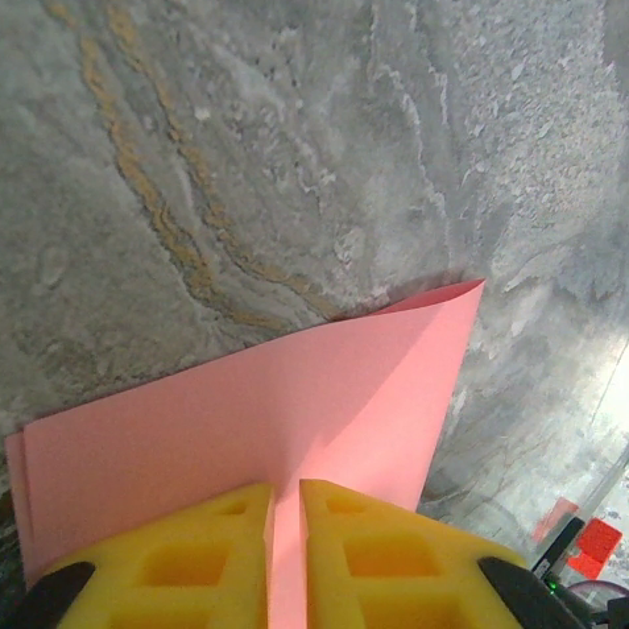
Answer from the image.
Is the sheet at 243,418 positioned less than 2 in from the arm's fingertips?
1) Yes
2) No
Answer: 1
